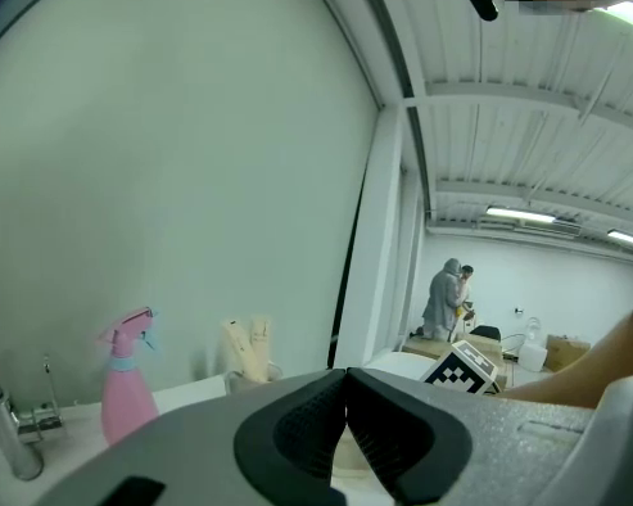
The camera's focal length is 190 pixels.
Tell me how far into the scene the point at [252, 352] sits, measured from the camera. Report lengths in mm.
About 360 millimetres
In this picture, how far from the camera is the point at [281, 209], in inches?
About 29.9 inches
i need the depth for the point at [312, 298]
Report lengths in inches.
About 38.3 inches
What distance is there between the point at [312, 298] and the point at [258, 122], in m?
About 0.795 metres
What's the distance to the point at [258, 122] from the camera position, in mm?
About 616 millimetres
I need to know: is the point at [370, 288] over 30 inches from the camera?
Yes
